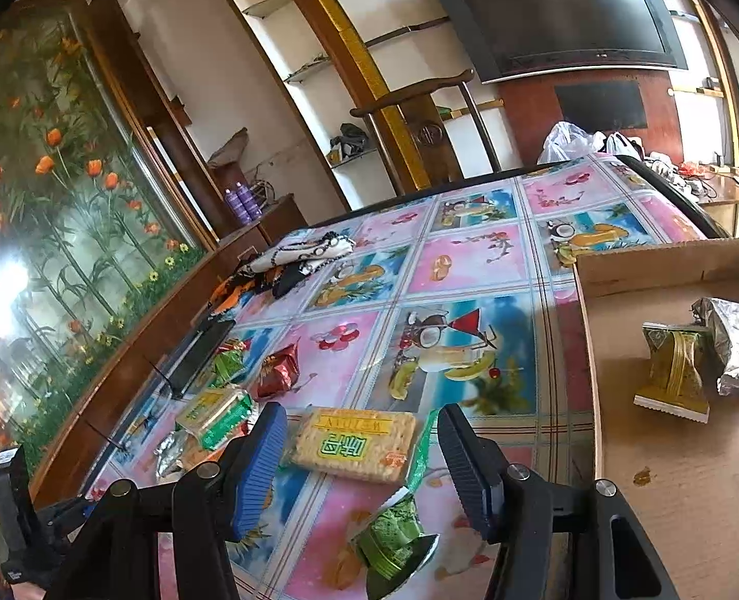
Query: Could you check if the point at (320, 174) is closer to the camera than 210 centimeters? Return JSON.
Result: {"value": true}
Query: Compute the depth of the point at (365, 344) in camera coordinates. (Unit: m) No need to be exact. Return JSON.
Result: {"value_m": 0.30}
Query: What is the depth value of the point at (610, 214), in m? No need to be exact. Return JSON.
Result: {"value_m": 0.28}
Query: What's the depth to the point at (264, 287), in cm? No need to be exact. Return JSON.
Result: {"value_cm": 54}
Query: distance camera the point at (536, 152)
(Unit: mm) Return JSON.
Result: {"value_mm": 1263}
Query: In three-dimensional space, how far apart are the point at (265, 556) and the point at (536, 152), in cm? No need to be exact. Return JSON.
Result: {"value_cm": 168}
